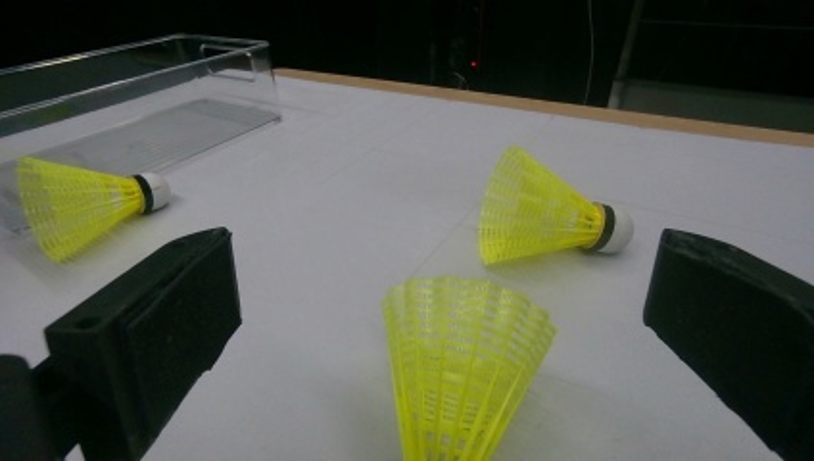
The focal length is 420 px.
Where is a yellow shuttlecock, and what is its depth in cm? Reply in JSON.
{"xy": [471, 333], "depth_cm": 13.1}
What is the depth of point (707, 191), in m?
0.286
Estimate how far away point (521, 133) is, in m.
0.383
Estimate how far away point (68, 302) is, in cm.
22.3
